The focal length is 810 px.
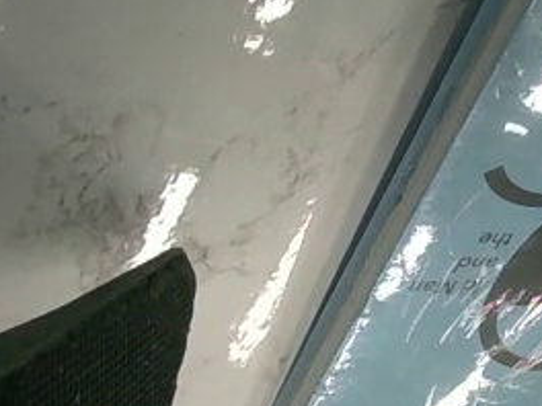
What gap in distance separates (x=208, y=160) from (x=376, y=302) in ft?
0.197

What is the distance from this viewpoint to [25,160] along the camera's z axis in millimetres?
139

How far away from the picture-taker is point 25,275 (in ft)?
0.516

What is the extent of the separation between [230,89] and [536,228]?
0.087 meters

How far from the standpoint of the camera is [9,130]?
0.134 metres

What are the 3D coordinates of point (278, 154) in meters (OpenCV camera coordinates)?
(0.002, -0.010, 0.165)

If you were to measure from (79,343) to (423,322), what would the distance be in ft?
0.379

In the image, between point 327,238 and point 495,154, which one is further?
point 327,238

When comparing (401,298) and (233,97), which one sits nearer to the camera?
(233,97)

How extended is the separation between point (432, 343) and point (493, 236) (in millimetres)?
40

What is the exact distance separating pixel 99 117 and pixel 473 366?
137 millimetres

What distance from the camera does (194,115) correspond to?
5.85 inches

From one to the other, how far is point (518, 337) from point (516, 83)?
0.318 ft

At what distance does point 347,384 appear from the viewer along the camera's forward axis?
216 millimetres

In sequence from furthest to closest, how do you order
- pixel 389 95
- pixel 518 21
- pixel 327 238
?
pixel 327 238, pixel 389 95, pixel 518 21

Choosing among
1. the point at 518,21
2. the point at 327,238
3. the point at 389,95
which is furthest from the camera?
the point at 327,238

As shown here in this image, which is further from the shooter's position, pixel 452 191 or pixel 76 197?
pixel 452 191

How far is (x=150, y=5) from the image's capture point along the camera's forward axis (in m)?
0.129

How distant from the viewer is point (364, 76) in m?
0.160

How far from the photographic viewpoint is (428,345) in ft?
0.701

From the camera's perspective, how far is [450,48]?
0.545 ft

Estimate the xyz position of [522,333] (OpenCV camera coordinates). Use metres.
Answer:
(0.071, 0.038, 0.223)

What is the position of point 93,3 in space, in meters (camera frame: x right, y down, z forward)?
(-0.026, -0.030, 0.124)
